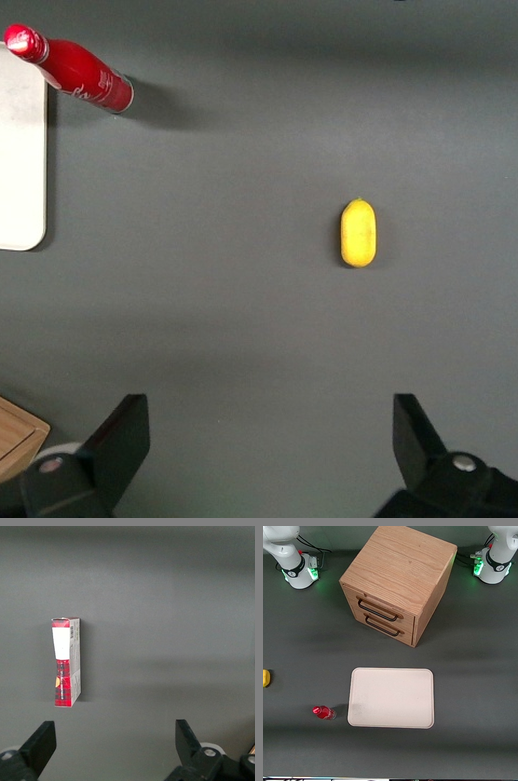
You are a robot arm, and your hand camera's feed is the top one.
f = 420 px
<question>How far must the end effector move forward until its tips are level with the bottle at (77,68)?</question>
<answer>28.2 cm in the pointing direction.</answer>
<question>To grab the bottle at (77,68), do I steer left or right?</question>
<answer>Left for the bottle at (77,68).</answer>
